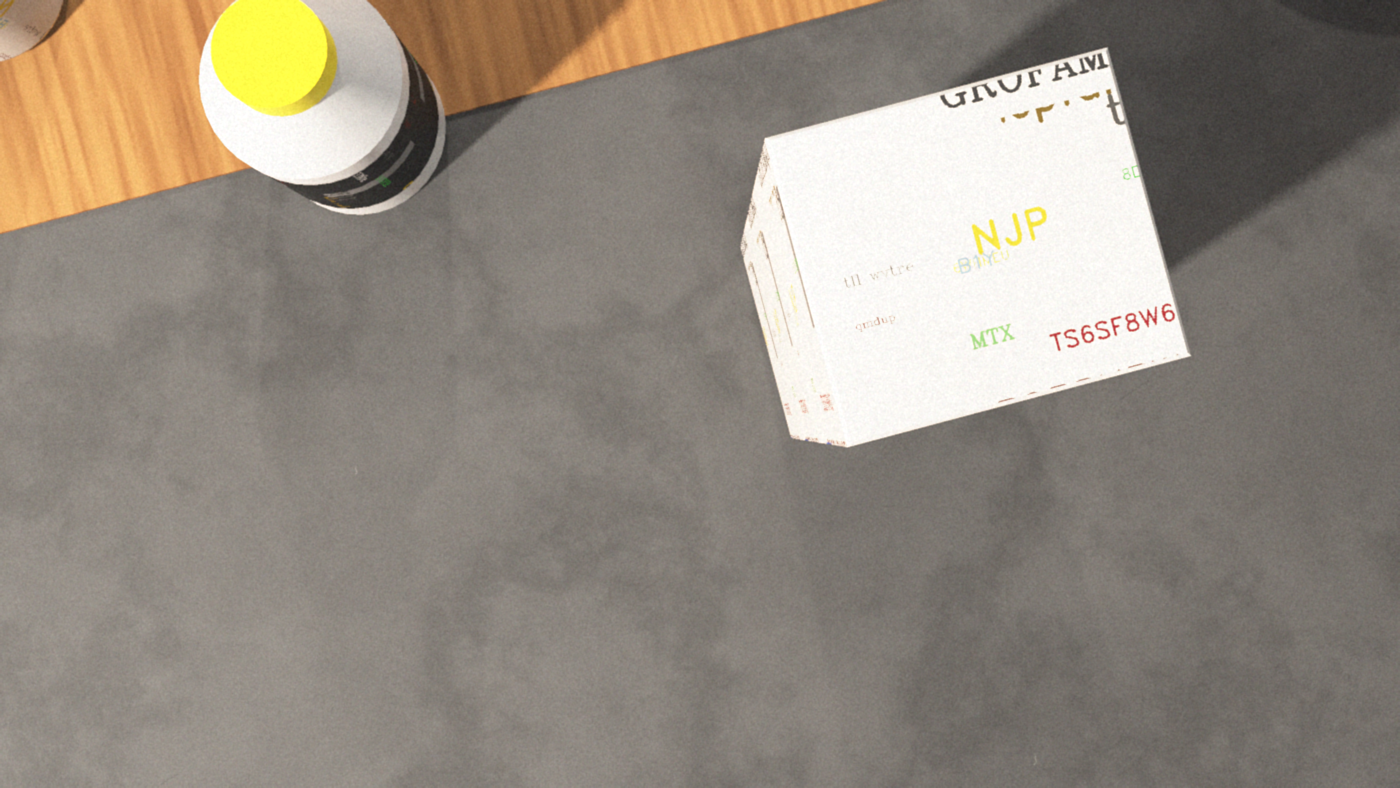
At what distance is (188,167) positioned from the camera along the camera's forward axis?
1.824ft

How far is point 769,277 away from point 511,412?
139 millimetres

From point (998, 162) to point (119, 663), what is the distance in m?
0.353

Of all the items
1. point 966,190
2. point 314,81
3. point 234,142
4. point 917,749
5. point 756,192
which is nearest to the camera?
point 966,190

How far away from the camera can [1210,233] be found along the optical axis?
1.829 ft

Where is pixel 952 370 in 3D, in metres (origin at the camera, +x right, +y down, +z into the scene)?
(0.051, -0.005, 0.343)

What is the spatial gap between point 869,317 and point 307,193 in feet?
0.752

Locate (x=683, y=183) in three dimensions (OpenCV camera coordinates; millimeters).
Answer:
(-5, -69, 558)

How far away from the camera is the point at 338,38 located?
0.457 meters

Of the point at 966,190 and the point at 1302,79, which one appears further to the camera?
the point at 1302,79

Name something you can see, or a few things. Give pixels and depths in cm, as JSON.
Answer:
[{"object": "box", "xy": [957, 254], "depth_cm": 34.3}]

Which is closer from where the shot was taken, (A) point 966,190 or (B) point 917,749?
(A) point 966,190

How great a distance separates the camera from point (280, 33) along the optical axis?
44.0 cm

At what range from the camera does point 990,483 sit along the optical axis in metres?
0.556

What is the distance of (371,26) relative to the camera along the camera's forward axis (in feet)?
1.541

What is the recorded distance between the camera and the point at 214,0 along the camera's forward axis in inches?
21.92

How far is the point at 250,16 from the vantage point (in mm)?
440

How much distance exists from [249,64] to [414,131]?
73 mm
